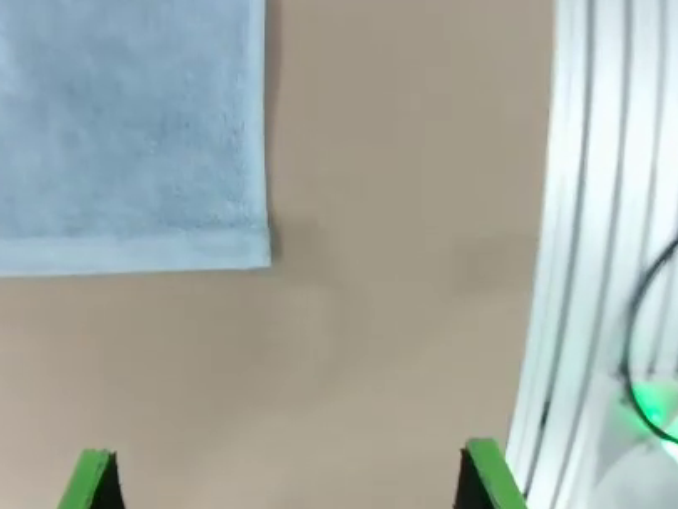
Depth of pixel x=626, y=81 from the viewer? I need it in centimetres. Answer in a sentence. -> Relative to the camera, pixel x=626, y=81 sits at a depth of 38 cm.
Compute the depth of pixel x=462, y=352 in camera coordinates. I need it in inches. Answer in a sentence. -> The range from the camera to pixel x=462, y=352 is 11 in.
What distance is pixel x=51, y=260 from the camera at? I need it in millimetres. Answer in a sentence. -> The estimated depth of pixel x=51, y=260 from the camera is 262 mm.
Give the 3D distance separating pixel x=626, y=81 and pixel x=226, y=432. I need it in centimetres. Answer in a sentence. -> A string stretched from pixel x=626, y=81 to pixel x=226, y=432 would measure 35 cm.
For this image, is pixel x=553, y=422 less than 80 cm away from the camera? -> yes
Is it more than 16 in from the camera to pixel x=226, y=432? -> no
